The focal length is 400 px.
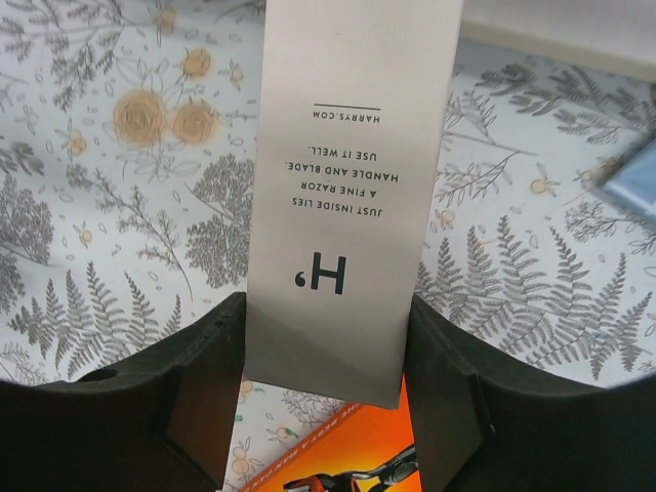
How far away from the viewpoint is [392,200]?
0.386 ft

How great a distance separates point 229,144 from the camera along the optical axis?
269 mm

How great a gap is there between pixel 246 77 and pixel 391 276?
7.89 inches

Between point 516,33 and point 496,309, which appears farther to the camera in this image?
point 496,309

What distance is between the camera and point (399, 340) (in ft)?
0.415

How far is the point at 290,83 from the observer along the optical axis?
0.385 feet

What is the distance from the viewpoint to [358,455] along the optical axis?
24.8 cm

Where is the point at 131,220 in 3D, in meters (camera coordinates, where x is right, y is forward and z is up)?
(-0.139, 0.284, 0.021)

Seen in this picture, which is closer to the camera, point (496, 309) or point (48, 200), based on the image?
point (496, 309)

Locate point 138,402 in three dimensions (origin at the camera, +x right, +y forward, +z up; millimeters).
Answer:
(-29, 61, -23)

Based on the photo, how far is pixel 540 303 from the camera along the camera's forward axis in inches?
9.71

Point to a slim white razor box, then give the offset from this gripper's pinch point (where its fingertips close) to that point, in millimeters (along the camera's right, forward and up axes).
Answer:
[349, 185], offset (7, -30, 38)

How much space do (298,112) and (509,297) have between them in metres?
0.192

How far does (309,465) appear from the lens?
0.831 feet

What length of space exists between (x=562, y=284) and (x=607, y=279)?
2.6 cm

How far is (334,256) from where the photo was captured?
0.124m

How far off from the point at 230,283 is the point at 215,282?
0.010m

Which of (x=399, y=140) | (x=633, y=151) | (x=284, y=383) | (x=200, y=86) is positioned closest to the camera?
(x=399, y=140)
